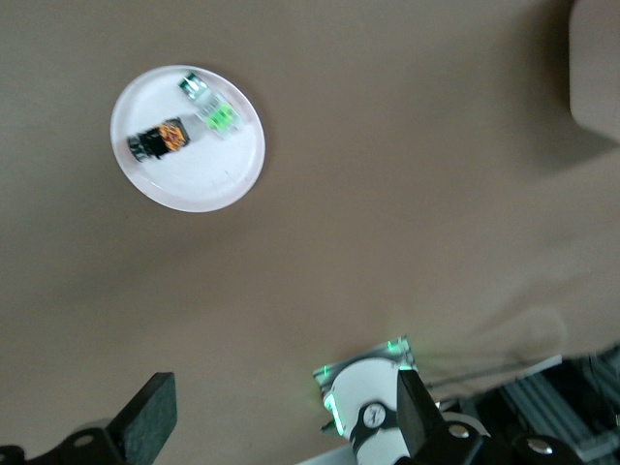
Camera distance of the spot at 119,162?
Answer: The spot at 119,162 sits about 0.471 m away.
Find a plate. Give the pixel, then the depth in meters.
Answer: 199,184, 0.514 m
